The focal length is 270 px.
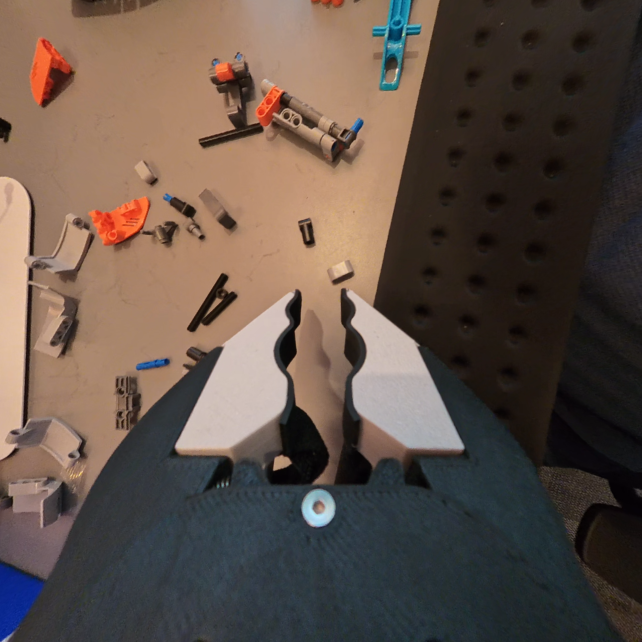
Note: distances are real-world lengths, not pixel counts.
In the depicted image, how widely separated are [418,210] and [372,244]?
33 millimetres

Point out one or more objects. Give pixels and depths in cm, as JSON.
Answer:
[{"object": "small light grey connector", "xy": [340, 271], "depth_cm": 16.7}, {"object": "black axle", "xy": [231, 133], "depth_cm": 18.5}, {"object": "black perforated mat", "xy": [504, 208], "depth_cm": 14.0}]

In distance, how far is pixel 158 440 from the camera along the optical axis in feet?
0.21

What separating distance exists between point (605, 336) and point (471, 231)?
0.12 metres

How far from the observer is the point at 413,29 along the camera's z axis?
0.16 metres

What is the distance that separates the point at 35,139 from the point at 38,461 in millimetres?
257

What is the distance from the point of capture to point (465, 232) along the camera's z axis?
14.3 cm

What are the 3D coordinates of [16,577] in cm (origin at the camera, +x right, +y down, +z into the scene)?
(-23.0, 19.4, 20.3)

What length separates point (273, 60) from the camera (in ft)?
0.61

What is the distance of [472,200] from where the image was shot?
0.14m

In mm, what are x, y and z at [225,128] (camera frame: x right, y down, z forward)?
(-68, -137, 191)

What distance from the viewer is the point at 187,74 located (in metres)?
0.20

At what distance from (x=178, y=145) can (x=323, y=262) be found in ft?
0.46

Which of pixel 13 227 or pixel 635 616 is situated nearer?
pixel 13 227

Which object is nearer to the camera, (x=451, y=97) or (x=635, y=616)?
(x=451, y=97)

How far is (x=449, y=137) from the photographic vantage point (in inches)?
5.74

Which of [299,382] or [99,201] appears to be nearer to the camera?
[299,382]

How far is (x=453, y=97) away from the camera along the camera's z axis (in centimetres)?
14.6
